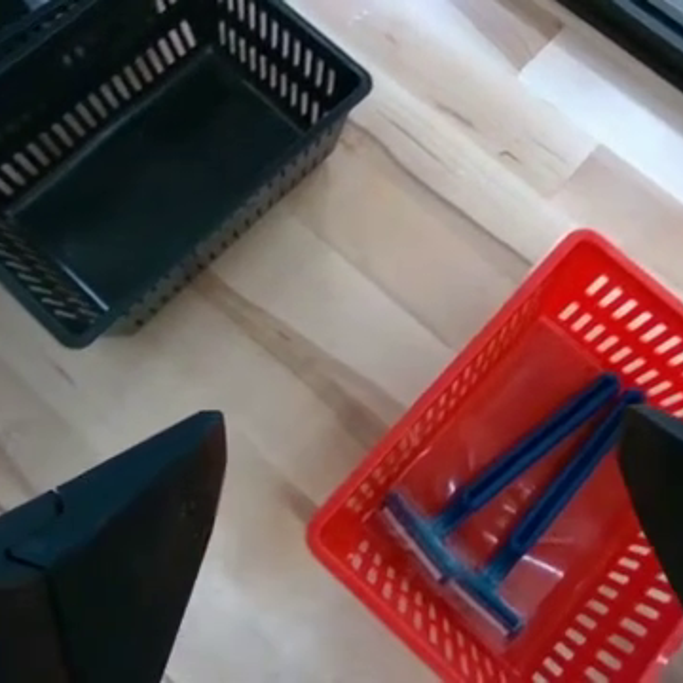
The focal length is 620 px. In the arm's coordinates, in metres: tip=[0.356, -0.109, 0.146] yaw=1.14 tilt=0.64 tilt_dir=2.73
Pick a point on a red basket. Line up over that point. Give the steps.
Red basket: pixel (606, 528)
Spot straight below the gripper: (409, 486)
Offset right in the picture: about 0.082 m
Offset up in the picture: about -0.016 m
Picture right, in the arm's axes = (cos(yaw), sin(yaw)) = (cos(1.14), sin(1.14)) = (0.418, 0.909)
Picture up, in the arm's axes = (-sin(yaw), cos(yaw)) = (-0.909, 0.418)
Move = offset right * picture right + offset up * picture up = 0.082 * (0.418, 0.909) + (-0.016) * (-0.909, 0.418) = (0.049, 0.068) m
Target = tip + move = (0.356, -0.109) + (0.049, 0.068) = (0.405, -0.041) m
Length of the move = sqrt(0.049^2 + 0.068^2) = 0.084 m
Already lined up (within 0.02 m)? 0.084 >= 0.02, so no
